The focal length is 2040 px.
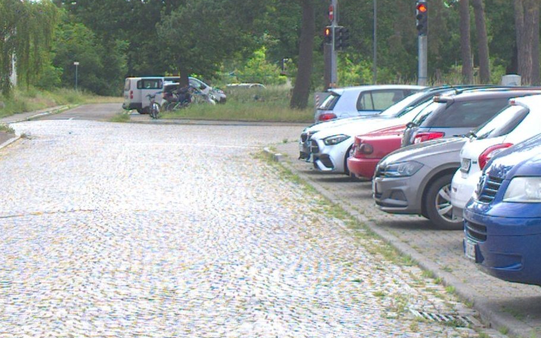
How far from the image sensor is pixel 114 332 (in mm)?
12562

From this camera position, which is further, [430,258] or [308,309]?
[430,258]

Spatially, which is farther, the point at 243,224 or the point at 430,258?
the point at 243,224

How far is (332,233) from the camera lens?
70.0ft

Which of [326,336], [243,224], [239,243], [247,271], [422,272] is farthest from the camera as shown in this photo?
[243,224]

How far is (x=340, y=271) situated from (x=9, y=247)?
11.2 feet

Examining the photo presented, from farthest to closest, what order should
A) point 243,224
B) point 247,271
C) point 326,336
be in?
point 243,224 → point 247,271 → point 326,336

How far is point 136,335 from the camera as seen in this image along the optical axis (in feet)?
40.8

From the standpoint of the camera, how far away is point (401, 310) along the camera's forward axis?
47.9 feet

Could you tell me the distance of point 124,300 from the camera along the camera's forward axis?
14452 millimetres

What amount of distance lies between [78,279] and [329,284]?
6.41 feet

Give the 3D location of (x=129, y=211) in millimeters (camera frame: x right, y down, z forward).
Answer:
(-1641, 495, 23806)

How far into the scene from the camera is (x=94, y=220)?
857 inches

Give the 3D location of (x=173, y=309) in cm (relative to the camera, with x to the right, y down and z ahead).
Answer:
(-66, 95, 1392)

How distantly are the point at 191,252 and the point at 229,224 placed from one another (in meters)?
3.59

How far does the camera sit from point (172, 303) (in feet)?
46.8

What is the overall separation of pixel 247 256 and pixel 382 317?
4.04 m

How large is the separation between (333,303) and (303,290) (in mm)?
700

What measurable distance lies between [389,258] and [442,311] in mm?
4180

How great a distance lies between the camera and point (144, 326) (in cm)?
1313

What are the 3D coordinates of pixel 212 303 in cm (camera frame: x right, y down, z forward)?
(-41, 94, 1433)

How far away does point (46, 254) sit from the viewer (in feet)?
58.2
